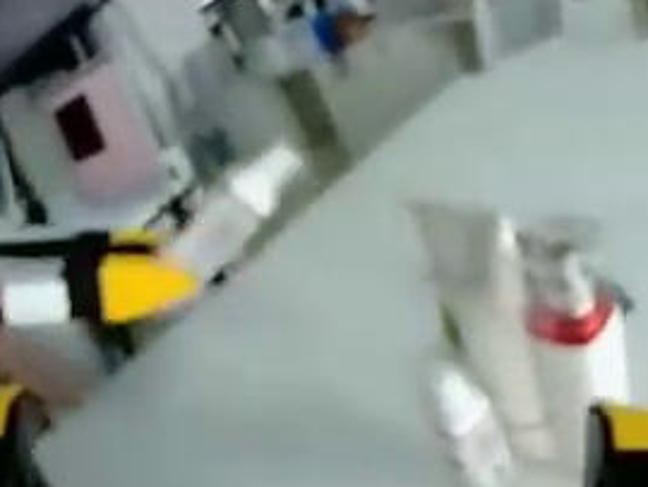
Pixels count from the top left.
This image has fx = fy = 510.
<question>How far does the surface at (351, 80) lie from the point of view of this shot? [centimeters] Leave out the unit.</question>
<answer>287.2</answer>
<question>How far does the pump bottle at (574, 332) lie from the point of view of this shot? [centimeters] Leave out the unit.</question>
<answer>21.2</answer>
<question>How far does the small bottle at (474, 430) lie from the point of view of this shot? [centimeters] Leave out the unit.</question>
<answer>24.5</answer>
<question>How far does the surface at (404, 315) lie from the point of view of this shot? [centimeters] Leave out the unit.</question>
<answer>49.3</answer>
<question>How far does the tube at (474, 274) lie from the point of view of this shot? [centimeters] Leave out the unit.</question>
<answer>24.4</answer>
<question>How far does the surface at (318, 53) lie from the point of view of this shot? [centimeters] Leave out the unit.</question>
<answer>301.0</answer>
